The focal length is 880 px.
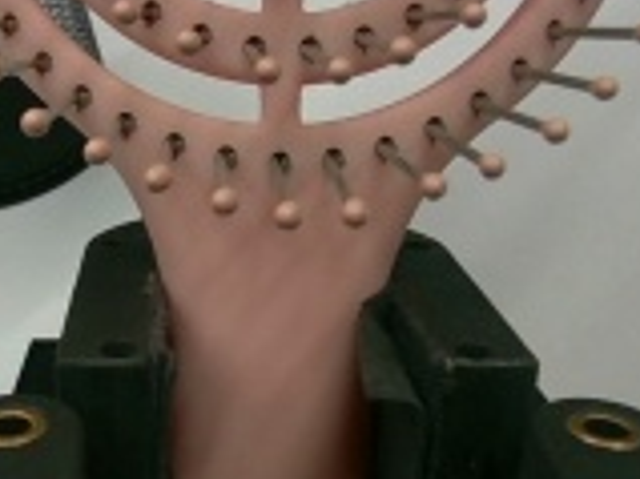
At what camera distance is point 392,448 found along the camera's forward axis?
0.080 meters

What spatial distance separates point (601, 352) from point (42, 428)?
164mm

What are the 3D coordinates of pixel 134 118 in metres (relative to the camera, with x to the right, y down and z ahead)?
(-0.018, -0.012, 0.084)

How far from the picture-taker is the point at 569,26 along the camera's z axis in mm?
89

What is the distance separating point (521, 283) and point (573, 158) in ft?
0.178

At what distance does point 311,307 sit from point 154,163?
0.068ft

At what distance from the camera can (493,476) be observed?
0.078m

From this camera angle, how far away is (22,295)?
25.2 centimetres

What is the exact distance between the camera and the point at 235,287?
3.35 inches

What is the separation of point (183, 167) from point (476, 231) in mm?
170

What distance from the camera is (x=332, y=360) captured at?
0.087m

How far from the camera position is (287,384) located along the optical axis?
0.283 feet

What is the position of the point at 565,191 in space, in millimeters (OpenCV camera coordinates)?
(66, -13, 254)

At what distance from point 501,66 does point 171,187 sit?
0.034 m

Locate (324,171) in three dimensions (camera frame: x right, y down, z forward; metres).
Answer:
(0.000, -0.006, 0.087)

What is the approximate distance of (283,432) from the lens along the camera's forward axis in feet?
0.282

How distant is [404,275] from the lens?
90 millimetres
